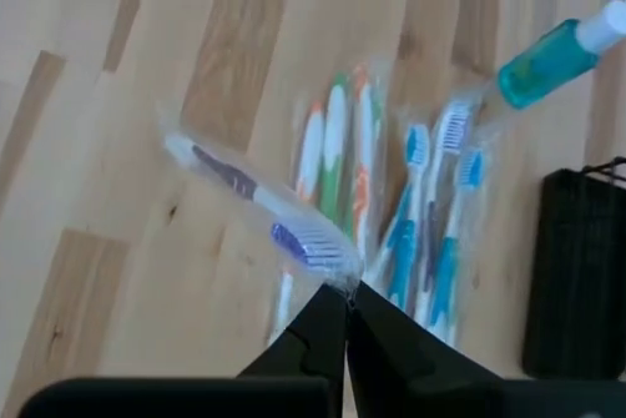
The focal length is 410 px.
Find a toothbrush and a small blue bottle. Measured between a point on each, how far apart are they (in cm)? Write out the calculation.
Toothbrush: at (418, 136), depth ≈ 26.6 cm
Small blue bottle: at (561, 56), depth ≈ 26.5 cm
Gap across the image ≈ 10.9 cm
Depth gap = 26.6 − 26.5 = 0.1 cm
Straight-line distance = √(gap across the image² + depth gap²) = √(10.9² + 0.1²) = 10.9 cm
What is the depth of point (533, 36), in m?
0.331
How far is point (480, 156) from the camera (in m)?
0.270
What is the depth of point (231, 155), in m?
0.261
